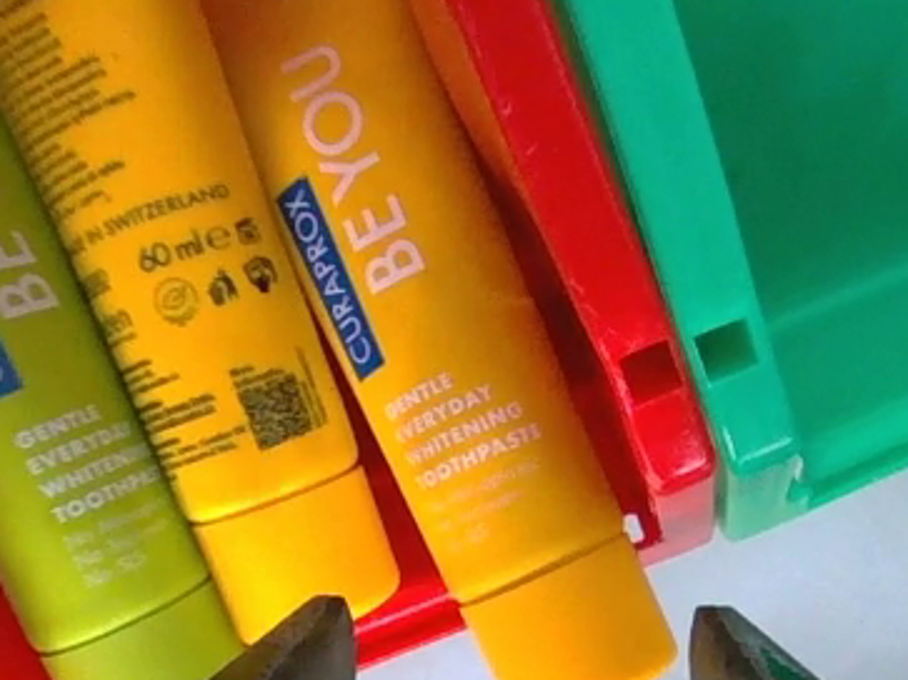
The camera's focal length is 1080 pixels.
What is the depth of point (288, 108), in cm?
16.4
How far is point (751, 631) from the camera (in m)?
0.130
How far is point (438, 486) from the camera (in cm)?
16.4
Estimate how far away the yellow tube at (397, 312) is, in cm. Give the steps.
True size ≈ 3.1 cm
Edges: (331, 339), (517, 265)
Apparent size = √((517 − 331)² + (339 − 265)²) = 200 px
Depth = focal length × true size ÷ apparent size = 1080 × 3.1 ÷ 200 = 16.7 cm
